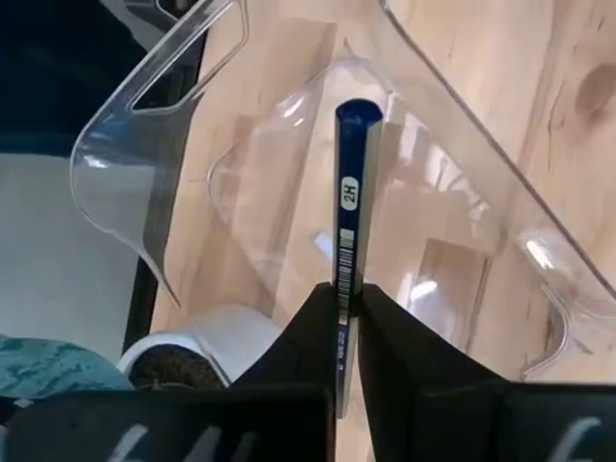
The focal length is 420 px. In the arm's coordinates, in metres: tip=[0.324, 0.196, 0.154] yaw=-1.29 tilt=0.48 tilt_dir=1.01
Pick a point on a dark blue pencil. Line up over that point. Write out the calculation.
Dark blue pencil: at (345, 220)
Where the gripper would land: (412, 259)
Error right in the image ≈ 0.006 m, ignoring height (the point only appears left of the landing spot because of the viewpoint)
Error up in the image ≈ 0.021 m
Image right, in the arm's axes = (cos(yaw), sin(yaw)) = (cos(-1.29), sin(-1.29)) = (0.277, -0.961)
Image up, in the arm's axes = (-sin(yaw), cos(yaw)) = (0.961, 0.277)
Move = error right * image right + error up * image up = 0.006 * (0.277, -0.961) + 0.021 * (0.961, 0.277) = (0.022, 0.000) m
Target = tip + move = (0.324, 0.196) + (0.022, 0.000) = (0.346, 0.196) m
Distance to move = sqrt(0.022^2 + 0.000^2) = 0.022 m
Lined up already (within 0.02 m)? 0.022 >= 0.02, so no
